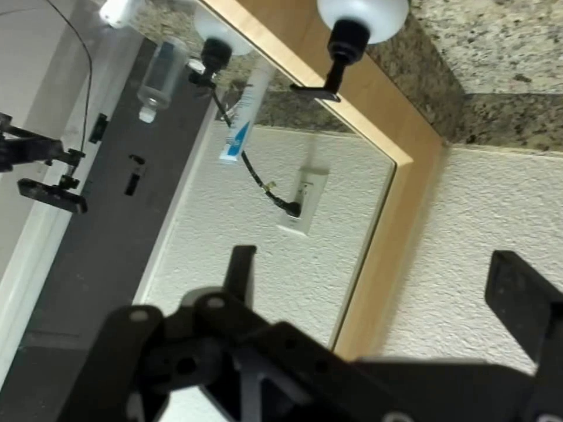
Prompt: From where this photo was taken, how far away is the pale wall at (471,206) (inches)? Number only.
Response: 22.7

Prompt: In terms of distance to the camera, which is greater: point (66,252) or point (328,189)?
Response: point (66,252)

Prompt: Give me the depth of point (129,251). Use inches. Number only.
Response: 80.4

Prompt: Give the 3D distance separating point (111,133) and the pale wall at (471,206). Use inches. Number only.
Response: 72.2

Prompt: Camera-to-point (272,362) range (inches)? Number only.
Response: 3.4

